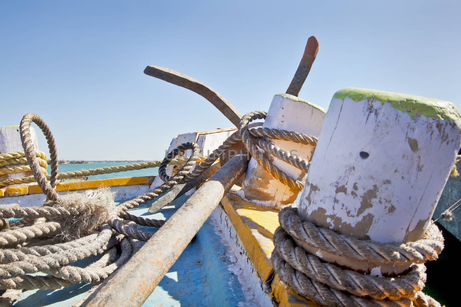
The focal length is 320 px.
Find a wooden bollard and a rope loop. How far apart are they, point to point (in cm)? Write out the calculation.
Wooden bollard: pixel (289, 121), depth ≈ 84.6 cm
Rope loop: pixel (33, 157), depth ≈ 92.8 cm
Difference in the image plane ≈ 72.5 cm
Depth difference = 92.8 - 84.6 = 8.2 cm
Total distance = sqrt(difference in the image plane^2 + depth difference^2) = sqrt(72.5^2 + 8.2^2) = 73.0 cm
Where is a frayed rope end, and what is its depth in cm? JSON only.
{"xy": [88, 211], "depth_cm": 79.8}
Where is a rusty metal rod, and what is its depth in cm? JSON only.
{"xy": [197, 89], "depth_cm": 130.6}
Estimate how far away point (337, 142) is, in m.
0.456
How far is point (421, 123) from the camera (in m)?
0.413
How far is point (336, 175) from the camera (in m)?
0.455
